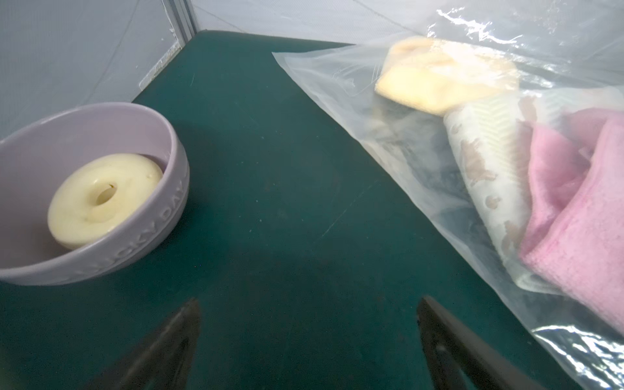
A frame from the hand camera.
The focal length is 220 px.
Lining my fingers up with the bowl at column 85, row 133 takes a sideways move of 0.174 m left.
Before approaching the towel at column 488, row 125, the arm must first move 0.157 m right and 0.050 m up.
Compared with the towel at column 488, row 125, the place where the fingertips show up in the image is lower.
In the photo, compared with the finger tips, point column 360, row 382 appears lower.
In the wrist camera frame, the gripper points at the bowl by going up.
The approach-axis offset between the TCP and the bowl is 0.107 m.
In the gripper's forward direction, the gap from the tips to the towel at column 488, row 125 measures 0.132 m.
